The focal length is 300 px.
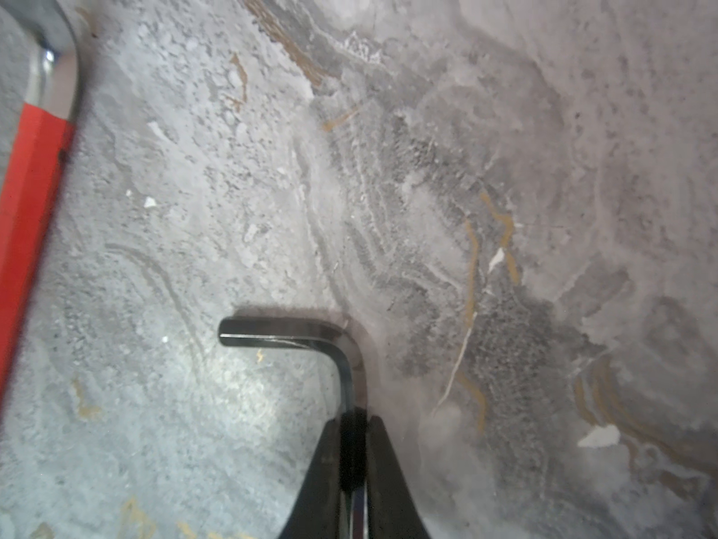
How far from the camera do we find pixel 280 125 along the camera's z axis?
0.09m

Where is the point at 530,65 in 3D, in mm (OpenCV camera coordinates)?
(52, -58, 91)

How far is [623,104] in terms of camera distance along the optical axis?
3.61 inches

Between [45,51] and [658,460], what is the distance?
22.0cm

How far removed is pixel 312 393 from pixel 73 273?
0.09 m

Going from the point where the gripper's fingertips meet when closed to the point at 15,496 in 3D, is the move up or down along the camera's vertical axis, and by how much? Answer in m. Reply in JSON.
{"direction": "down", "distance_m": 0.025}

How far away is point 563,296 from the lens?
95 millimetres

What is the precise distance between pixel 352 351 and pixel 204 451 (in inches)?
2.33

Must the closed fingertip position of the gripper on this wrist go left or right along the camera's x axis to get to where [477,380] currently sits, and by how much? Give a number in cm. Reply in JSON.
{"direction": "right", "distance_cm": 4.2}

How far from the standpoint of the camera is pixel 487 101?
3.62 inches

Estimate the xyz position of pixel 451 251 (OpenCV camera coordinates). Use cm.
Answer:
(2.9, -0.5, 9.5)

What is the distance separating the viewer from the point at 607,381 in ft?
0.32

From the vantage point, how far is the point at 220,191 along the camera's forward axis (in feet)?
0.31

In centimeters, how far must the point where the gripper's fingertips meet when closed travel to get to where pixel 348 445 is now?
0.4

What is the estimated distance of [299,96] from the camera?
93 millimetres

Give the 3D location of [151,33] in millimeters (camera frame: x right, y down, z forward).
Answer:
(-66, -70, 92)

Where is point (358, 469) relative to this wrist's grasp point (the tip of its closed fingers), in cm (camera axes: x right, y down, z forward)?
(0.4, 0.5, -0.8)

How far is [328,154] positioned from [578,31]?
8.2 centimetres

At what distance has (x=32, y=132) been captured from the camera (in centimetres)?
8.4

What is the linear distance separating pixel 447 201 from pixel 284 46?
0.222 feet

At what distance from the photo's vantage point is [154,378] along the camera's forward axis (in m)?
0.10
